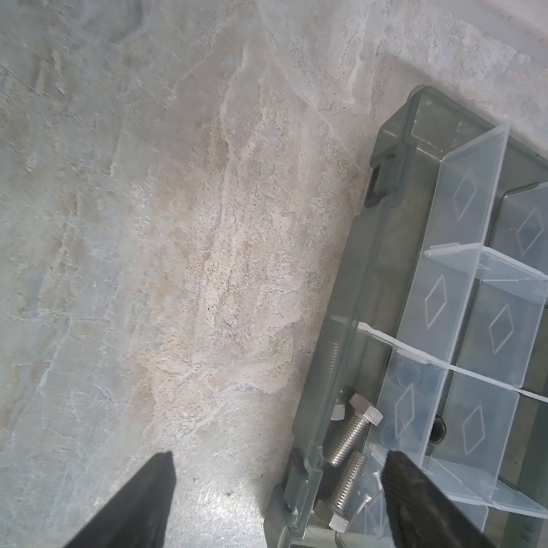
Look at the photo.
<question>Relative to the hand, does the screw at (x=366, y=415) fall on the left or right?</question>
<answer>Right.</answer>
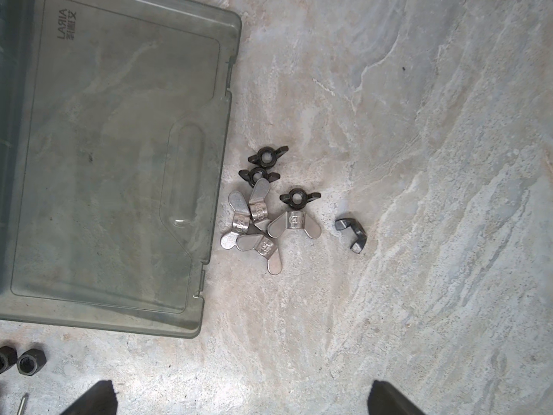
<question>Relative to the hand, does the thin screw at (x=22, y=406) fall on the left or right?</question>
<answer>Left.</answer>
